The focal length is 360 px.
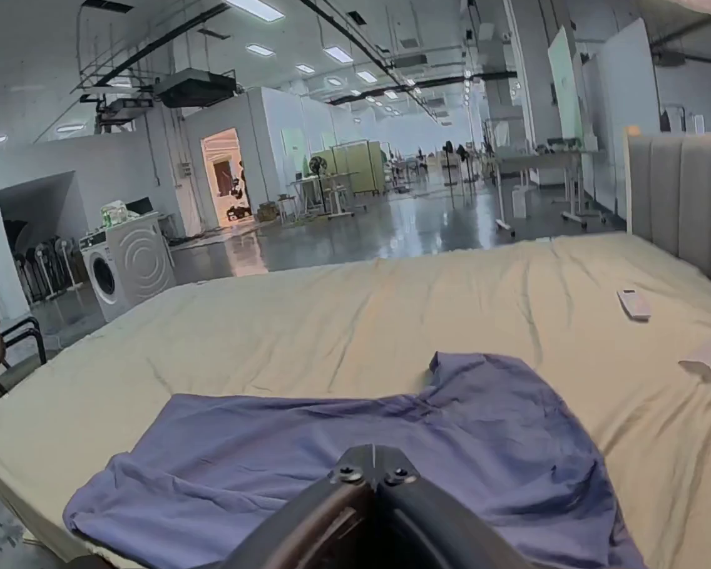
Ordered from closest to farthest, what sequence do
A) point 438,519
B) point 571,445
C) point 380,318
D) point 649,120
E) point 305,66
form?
1. point 438,519
2. point 571,445
3. point 380,318
4. point 649,120
5. point 305,66

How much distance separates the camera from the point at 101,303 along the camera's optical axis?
2700mm

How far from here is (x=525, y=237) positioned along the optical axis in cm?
292.8

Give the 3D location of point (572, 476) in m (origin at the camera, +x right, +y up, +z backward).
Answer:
(0.207, -0.185, -0.266)

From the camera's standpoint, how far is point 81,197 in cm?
558.8

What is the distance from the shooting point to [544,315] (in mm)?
637

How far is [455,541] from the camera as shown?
0.198 ft

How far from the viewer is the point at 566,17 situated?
4.135 metres

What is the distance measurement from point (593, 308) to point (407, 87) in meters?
7.289

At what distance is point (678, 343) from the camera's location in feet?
1.394

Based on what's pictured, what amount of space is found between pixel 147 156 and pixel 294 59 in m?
3.977

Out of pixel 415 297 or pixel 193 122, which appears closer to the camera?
pixel 415 297

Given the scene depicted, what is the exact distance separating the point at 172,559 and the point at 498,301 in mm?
744

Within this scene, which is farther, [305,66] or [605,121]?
[305,66]

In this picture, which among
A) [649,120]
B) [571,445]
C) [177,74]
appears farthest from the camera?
[177,74]

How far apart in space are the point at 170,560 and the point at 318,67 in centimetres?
843.4

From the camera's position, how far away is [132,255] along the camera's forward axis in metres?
2.552

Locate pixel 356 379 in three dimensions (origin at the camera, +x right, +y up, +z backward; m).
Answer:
(0.001, -0.157, -0.577)

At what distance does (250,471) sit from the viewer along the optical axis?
40.8 cm

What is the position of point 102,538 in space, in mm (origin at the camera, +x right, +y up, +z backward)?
(-324, -311, -295)

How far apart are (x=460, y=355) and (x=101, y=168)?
8.120 m

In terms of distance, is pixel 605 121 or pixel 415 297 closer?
pixel 415 297

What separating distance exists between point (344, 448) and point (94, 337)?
117.6cm
